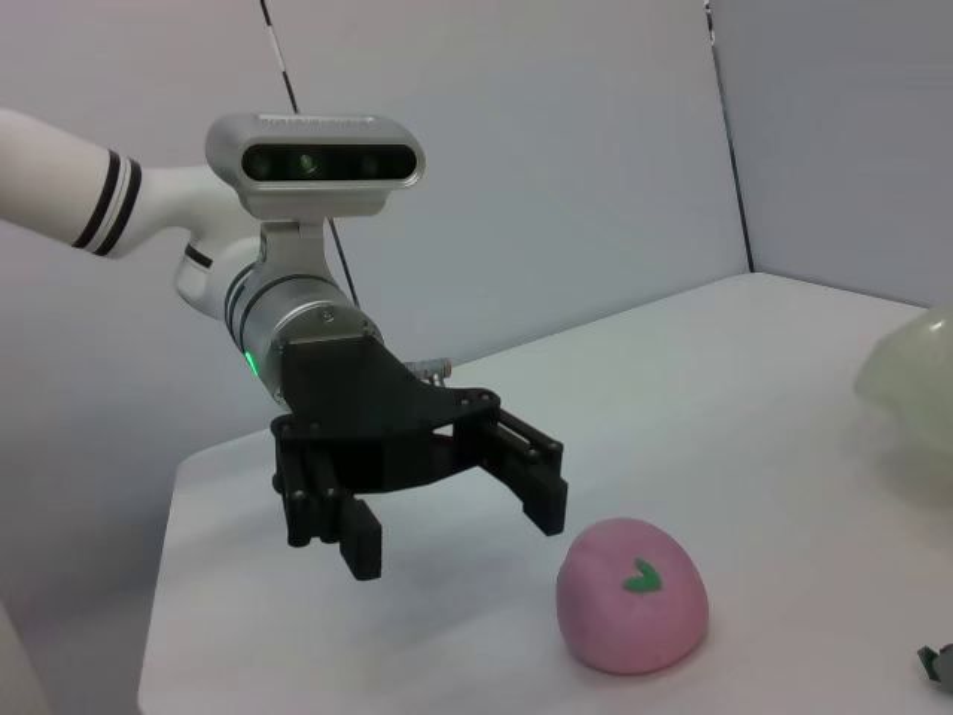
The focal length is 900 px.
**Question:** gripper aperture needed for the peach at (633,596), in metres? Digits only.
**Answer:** 0.063

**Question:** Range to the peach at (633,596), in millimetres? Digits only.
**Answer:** 378

